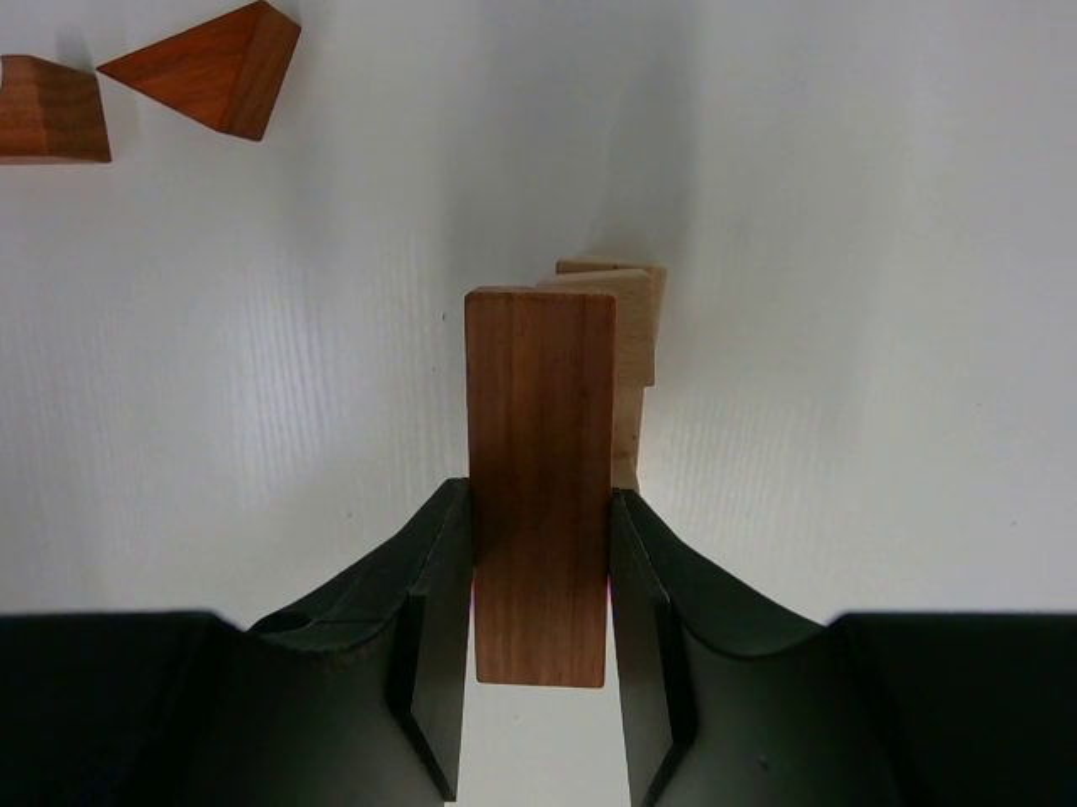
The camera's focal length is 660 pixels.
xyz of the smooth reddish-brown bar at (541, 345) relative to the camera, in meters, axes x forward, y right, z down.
[0.129, -0.002, -0.013]
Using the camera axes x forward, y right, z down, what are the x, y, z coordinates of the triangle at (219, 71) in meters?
[0.202, -0.102, -0.105]
